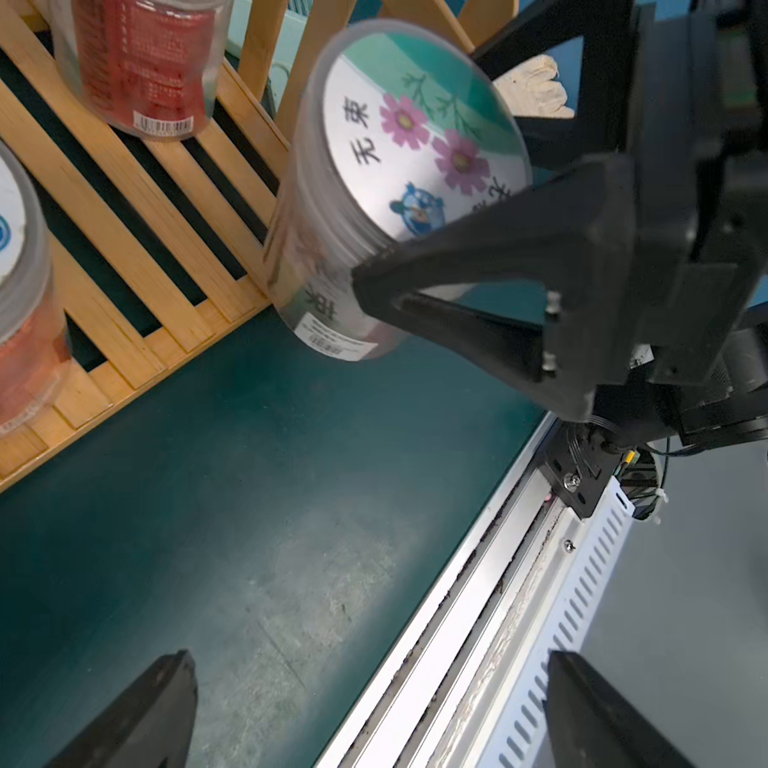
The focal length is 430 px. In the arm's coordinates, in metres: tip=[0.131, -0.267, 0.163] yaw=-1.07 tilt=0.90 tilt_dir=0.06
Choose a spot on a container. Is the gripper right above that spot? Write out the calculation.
Container: at (137, 52)
Spot straight below the gripper: (230, 611)
Error right in the picture ≈ -0.079 m
Error up in the picture ≈ 0.233 m
Picture right, in the arm's axes = (cos(yaw), sin(yaw)) = (cos(-1.07), sin(-1.07)) = (0.480, -0.877)
Picture up, in the arm's axes = (-sin(yaw), cos(yaw)) = (0.877, 0.480)
Move = error right × picture right + error up × picture up = -0.079 × (0.480, -0.877) + 0.233 × (0.877, 0.480) = (0.166, 0.181) m
New position = tip + move = (0.131, -0.267) + (0.166, 0.181) = (0.297, -0.086) m
Length of the move = √(0.166² + 0.181²) = 0.246 m
Lined up (within 0.02 m)? 0.246 ≥ 0.02, so no
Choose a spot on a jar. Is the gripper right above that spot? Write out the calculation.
Jar: at (409, 150)
Spot straight below the gripper: (230, 611)
Error right in the picture ≈ 0.010 m
Error up in the picture ≈ 0.135 m
Picture right, in the arm's axes = (cos(yaw), sin(yaw)) = (cos(-1.07), sin(-1.07)) = (0.480, -0.877)
Picture up, in the arm's axes = (-sin(yaw), cos(yaw)) = (0.877, 0.480)
Move = error right × picture right + error up × picture up = 0.010 × (0.480, -0.877) + 0.135 × (0.877, 0.480) = (0.123, 0.056) m
New position = tip + move = (0.131, -0.267) + (0.123, 0.056) = (0.254, -0.211) m
Length of the move = √(0.123² + 0.056²) = 0.135 m
Lined up (within 0.02 m)? 0.135 ≥ 0.02, so no
